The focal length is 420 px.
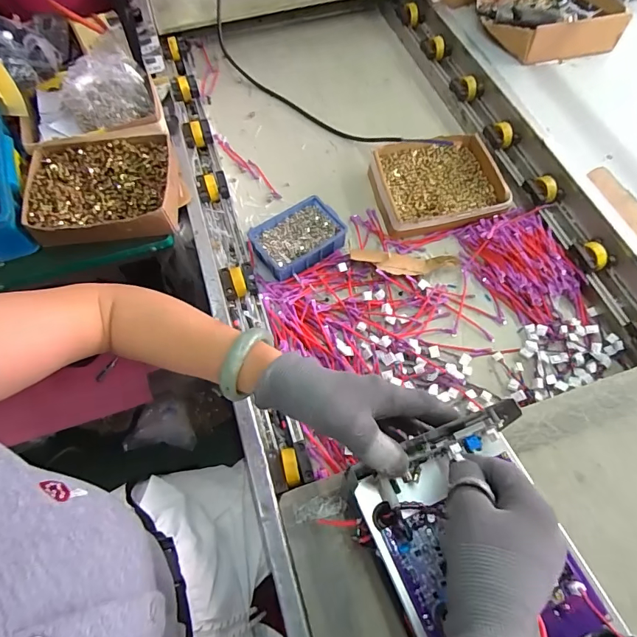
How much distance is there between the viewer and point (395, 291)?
2.322 feet

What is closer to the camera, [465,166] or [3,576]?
[3,576]

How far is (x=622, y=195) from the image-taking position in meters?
0.698

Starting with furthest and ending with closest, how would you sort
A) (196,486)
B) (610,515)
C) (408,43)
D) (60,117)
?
(408,43)
(60,117)
(196,486)
(610,515)

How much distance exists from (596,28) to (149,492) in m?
1.130

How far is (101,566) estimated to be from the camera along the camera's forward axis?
0.835 feet

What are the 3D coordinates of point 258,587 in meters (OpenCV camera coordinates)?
(-0.089, 0.397, 0.619)

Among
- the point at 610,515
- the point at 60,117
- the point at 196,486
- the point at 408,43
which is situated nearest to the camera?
the point at 610,515

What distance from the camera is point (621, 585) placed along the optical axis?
17.14 inches

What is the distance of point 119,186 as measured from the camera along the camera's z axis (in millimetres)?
686

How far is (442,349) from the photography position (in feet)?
2.134

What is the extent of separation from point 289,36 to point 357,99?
266mm

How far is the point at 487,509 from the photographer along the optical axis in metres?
0.273

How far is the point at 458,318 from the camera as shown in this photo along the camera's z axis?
680mm

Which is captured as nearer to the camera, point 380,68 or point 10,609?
point 10,609

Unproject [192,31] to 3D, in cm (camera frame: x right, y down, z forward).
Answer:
(-31.6, -71.7, 104.6)

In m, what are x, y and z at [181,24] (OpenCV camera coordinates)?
(-0.320, -0.687, 0.981)

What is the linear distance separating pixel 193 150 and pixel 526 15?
28.53 inches

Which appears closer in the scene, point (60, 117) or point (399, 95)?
point (60, 117)

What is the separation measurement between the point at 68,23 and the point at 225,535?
3.431 feet

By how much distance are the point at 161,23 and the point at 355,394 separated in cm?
109.3

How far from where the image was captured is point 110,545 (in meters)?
0.266

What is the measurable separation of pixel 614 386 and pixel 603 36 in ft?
2.378
